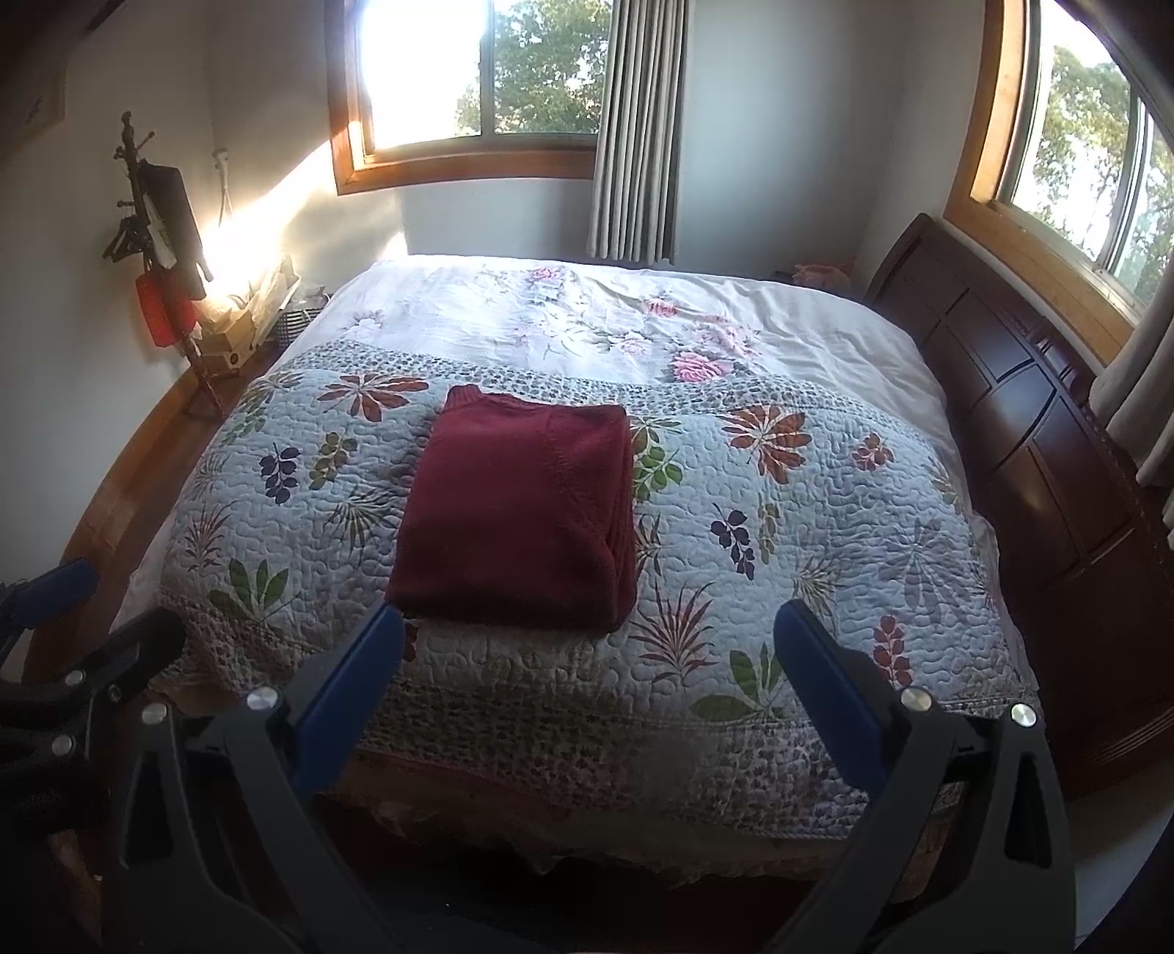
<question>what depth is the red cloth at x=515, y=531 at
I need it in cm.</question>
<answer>That's 42.5 centimeters.</answer>
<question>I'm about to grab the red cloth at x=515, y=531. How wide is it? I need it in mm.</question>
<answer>About 237 millimeters, judging by the image.</answer>
